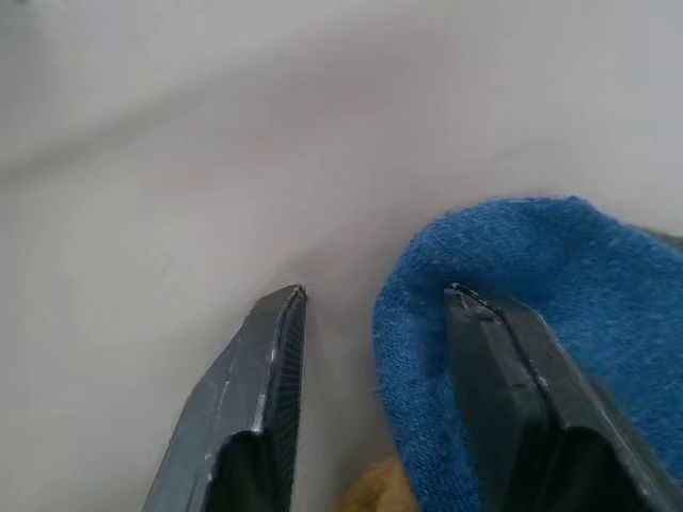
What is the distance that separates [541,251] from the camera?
9.7 cm

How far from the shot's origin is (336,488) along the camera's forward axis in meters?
0.104

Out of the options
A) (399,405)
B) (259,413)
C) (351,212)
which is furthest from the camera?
(351,212)

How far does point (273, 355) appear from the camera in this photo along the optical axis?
0.233 ft

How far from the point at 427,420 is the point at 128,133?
4.21 inches

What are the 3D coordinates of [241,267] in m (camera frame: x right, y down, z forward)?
(-0.026, 0.003, 0.116)

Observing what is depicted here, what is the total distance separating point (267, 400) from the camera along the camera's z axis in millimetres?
64

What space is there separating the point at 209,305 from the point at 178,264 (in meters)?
0.014

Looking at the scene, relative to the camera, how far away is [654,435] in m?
0.088

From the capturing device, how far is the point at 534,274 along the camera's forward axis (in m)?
0.096

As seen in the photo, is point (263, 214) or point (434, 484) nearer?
point (434, 484)

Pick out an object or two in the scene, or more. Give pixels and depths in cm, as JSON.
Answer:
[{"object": "blue sock", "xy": [598, 288], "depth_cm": 9.5}]

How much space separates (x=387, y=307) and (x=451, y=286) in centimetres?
1.5

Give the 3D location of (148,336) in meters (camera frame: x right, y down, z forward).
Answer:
(-0.048, 0.021, 0.108)

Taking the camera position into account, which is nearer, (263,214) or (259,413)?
(259,413)

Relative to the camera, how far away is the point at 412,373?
0.090 metres

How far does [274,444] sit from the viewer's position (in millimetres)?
63

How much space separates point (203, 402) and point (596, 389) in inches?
2.32
